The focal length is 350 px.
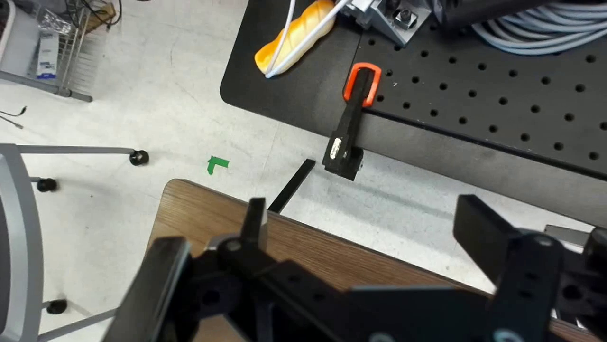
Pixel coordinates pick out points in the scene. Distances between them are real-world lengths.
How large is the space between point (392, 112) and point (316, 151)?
34.46 inches

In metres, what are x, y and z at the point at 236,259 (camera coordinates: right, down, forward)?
(-0.021, 0.027, 0.107)

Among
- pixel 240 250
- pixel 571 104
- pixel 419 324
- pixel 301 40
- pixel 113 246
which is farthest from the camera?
pixel 113 246

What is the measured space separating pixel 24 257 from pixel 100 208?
82.8 cm

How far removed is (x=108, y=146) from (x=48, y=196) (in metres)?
0.407

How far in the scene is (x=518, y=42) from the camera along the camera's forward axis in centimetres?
32.5

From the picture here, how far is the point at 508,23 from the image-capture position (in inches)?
12.98

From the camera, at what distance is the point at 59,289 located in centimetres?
157.9

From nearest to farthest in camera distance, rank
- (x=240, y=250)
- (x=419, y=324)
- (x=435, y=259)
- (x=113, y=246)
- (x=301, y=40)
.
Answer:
(x=419, y=324)
(x=240, y=250)
(x=301, y=40)
(x=435, y=259)
(x=113, y=246)

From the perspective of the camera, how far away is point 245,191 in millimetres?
1317

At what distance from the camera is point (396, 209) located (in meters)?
1.111

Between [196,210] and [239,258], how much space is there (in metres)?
0.331

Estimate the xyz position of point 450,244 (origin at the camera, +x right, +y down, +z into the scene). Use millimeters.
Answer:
(445, 220, 1055)

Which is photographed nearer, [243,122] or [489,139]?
[489,139]

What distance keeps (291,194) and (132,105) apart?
89.3 cm

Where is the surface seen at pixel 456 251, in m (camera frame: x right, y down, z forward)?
(0.461, 0.240, 1.048)

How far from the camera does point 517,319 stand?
0.241ft

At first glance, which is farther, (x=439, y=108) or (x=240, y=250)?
(x=439, y=108)

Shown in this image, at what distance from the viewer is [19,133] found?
1.692 m

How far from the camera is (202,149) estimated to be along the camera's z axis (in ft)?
4.540

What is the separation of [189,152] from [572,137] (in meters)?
1.295

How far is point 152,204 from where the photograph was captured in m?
1.443

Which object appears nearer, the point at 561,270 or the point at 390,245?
the point at 561,270
